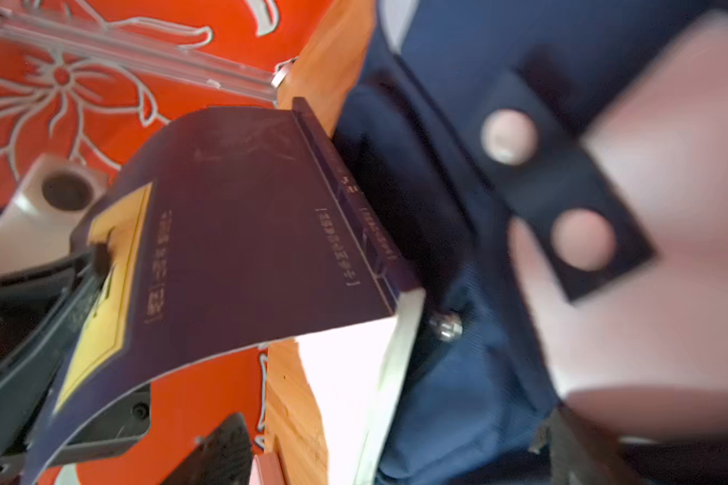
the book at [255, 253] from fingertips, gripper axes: 5 centimeters left, then 2 centimeters up, then 5 centimeters forward.
